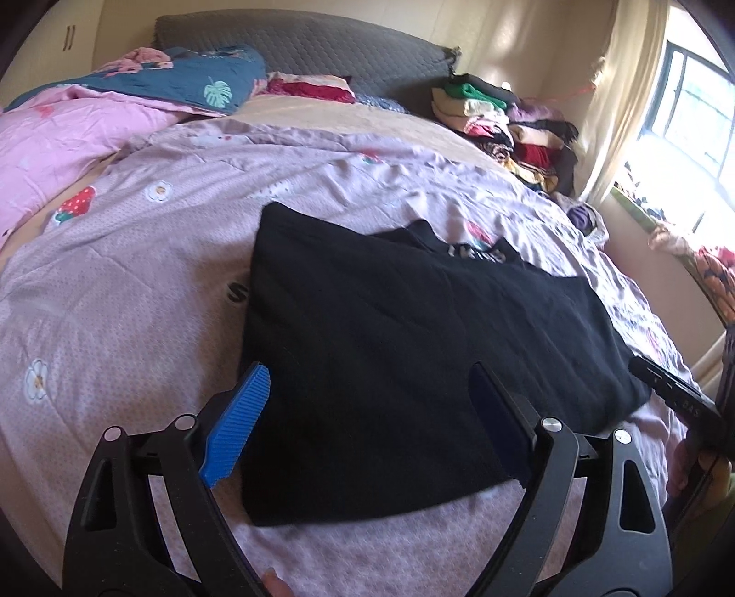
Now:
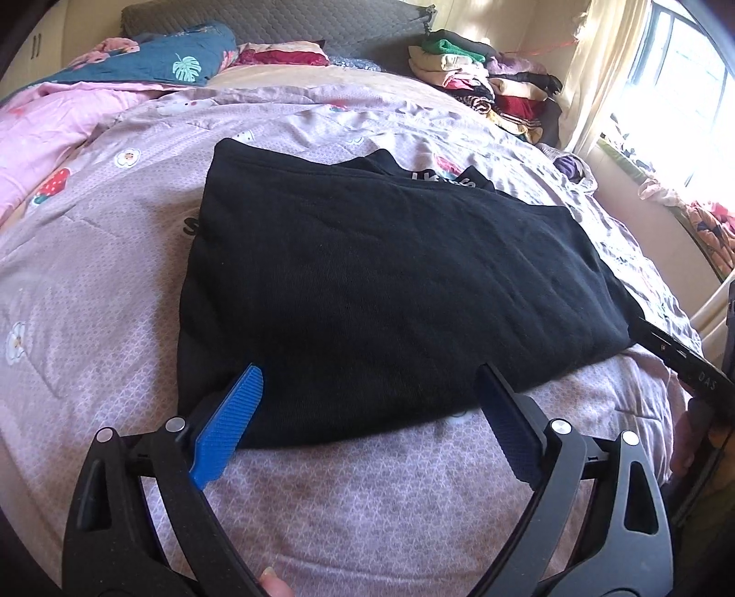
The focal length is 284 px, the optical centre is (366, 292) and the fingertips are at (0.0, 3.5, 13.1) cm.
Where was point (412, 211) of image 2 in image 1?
[453, 296]
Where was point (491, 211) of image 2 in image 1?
[522, 292]
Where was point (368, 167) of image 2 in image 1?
[411, 241]
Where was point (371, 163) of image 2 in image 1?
[413, 235]
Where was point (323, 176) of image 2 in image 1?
[372, 253]
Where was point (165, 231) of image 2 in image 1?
[208, 294]
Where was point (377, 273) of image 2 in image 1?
[428, 366]
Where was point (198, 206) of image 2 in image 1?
[243, 271]
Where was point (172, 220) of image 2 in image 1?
[214, 281]
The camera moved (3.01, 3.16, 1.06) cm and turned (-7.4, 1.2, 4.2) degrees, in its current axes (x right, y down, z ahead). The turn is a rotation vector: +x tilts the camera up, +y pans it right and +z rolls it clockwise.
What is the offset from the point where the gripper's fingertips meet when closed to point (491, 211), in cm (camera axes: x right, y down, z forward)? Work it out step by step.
Same point in image 1: (522, 292)
Lens distortion: too large to triangulate
Depth by eye ≈ 24.3 cm
Right of the camera ≈ 11.8 cm
Down from the camera ≈ -7.7 cm
Offset = (right, down, depth) − fingertips = (11.8, -7.7, 24.3) − (0.0, 3.5, 13.1) = (11.8, -11.2, 11.2) cm
Between the fingers? no
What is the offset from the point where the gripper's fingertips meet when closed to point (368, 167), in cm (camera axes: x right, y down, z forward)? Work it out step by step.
Same point in image 1: (411, 241)
Lens distortion: small
With the camera's turn undone = (411, 241) rotated by (7.4, -1.2, -4.2) degrees = (401, 199)
Disparity in x = 401 − 368 = 33 px
Pixels from centre = 401 − 366 = 35 px
Depth = (focal length × move right − pixels from centre × move ahead) ÷ disparity = (284 × 3.01 − 35 × 1.06) ÷ 33 = (854.84 − 37.1) ÷ 33 = 817.74 ÷ 33 = 24.8 cm
Right of the camera ≈ 0.2 cm
Down from the camera ≈ -11.7 cm
Offset = (right, down, depth) − fingertips = (0.2, -11.7, 24.8) − (0.0, 3.5, 13.1) = (0.2, -15.2, 11.7) cm
Between the fingers? no
